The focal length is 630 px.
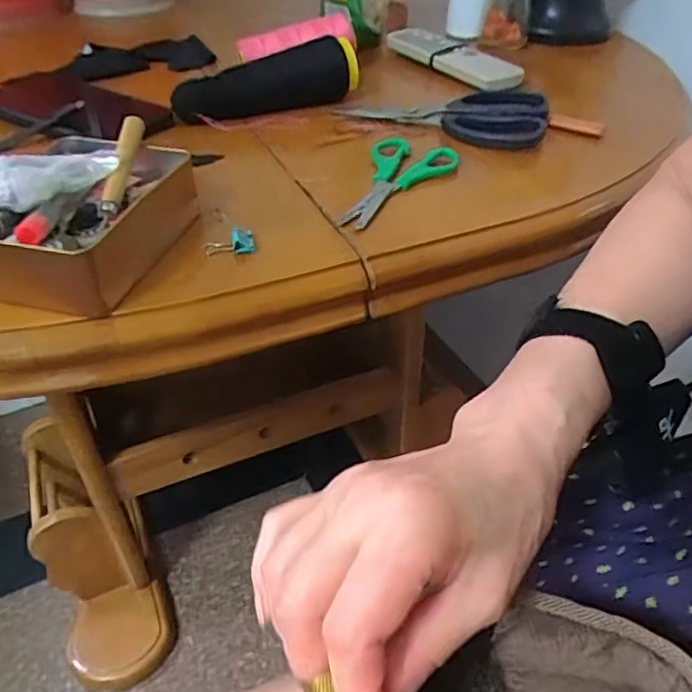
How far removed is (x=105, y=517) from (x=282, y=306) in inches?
24.47

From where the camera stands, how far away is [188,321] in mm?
342

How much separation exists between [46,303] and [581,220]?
340 millimetres

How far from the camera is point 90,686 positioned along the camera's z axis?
34.67 inches

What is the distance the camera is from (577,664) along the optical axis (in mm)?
263

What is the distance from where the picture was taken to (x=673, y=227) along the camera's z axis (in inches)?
13.14

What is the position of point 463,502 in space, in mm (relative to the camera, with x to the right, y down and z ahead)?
(43, 57, 230)

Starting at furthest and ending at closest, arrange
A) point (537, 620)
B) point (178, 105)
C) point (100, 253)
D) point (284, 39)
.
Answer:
1. point (284, 39)
2. point (178, 105)
3. point (100, 253)
4. point (537, 620)

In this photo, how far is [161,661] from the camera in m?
0.912

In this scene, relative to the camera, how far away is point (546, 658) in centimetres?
27.0

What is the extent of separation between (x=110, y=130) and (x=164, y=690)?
0.742 meters

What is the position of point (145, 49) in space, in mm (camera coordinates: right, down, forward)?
(-201, -297, 630)

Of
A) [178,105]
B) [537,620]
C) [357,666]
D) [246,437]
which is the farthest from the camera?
[246,437]

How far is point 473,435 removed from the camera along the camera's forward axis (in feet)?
0.925

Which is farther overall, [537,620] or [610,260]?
[610,260]

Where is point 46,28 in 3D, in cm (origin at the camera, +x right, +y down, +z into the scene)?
(-32.3, -34.2, 67.9)

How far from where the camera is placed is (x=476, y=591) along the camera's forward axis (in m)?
0.236

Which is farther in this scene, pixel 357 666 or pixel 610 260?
pixel 610 260

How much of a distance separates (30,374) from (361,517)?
0.669 ft

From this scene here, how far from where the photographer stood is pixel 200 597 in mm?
981

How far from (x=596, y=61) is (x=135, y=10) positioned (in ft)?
1.734

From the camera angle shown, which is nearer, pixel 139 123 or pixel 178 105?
pixel 139 123

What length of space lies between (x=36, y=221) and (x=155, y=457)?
0.548 meters
